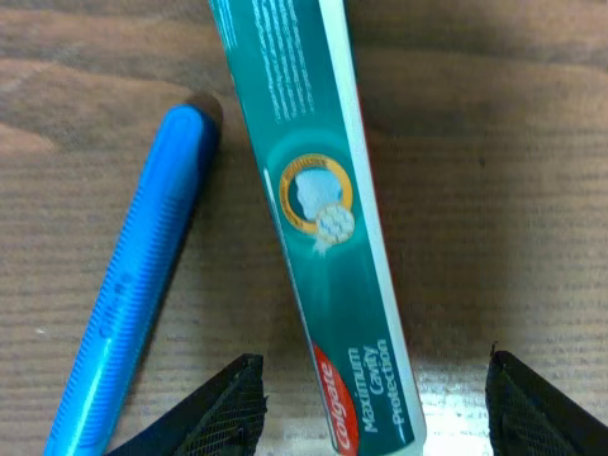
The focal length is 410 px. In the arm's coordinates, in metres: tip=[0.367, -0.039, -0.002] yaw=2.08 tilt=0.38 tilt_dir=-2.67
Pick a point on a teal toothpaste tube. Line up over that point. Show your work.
Teal toothpaste tube: at (283, 36)
Going straight down, the gripper lands at: (362, 374)
Offset right in the picture: about -0.015 m
Offset up in the picture: about 0.070 m
Picture right, in the arm's axes = (cos(yaw), sin(yaw)) = (cos(2.08), sin(2.08)) = (-0.487, 0.873)
Picture up, in the arm's axes = (-sin(yaw), cos(yaw)) = (-0.873, -0.487)
Move = offset right * picture right + offset up * picture up = -0.015 * (-0.487, 0.873) + 0.070 * (-0.873, -0.487) = (-0.054, -0.047) m
Target = tip + move = (0.367, -0.039) + (-0.054, -0.047) = (0.313, -0.086) m
Length of the move = sqrt((-0.054)^2 + (-0.047)^2) = 0.072 m
Lined up before moving (within 0.02 m)? 0.072 >= 0.02, so no
